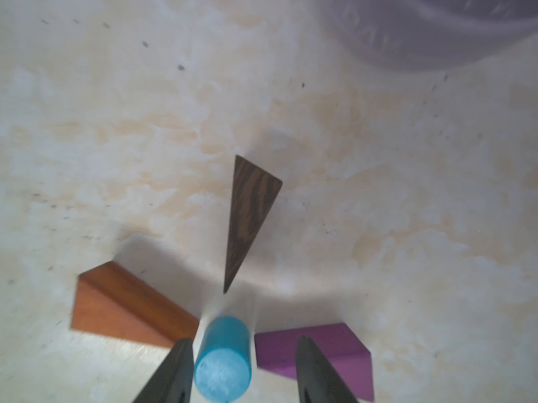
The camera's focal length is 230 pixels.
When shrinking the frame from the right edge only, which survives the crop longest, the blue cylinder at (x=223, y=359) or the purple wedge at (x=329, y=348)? the blue cylinder
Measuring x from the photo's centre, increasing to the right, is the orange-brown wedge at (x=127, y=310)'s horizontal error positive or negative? negative
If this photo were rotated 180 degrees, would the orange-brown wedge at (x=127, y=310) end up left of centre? no
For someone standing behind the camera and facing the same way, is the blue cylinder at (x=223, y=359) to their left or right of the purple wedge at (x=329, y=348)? left
